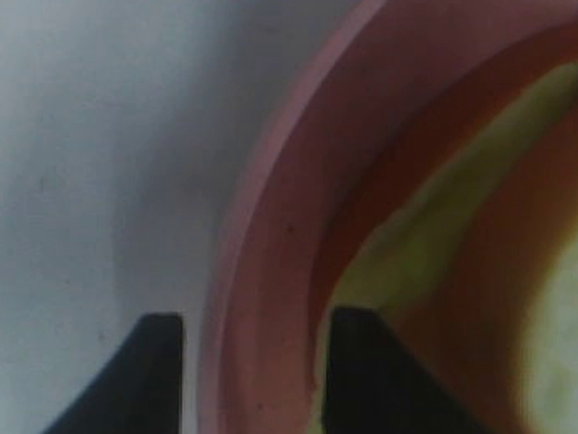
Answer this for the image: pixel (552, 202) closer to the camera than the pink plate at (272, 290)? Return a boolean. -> True
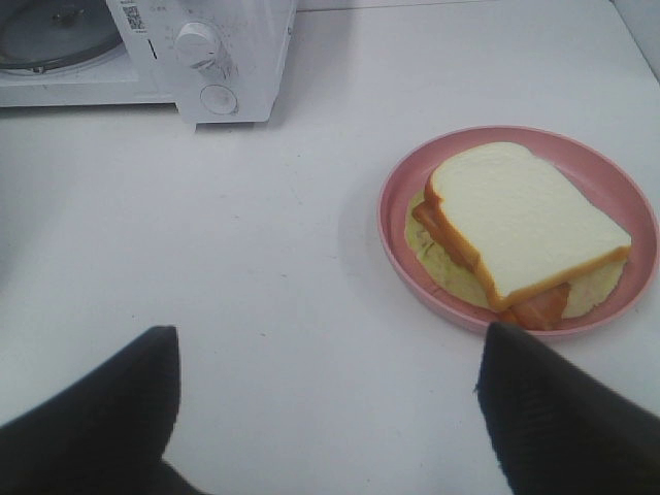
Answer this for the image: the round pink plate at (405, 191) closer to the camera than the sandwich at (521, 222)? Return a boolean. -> False
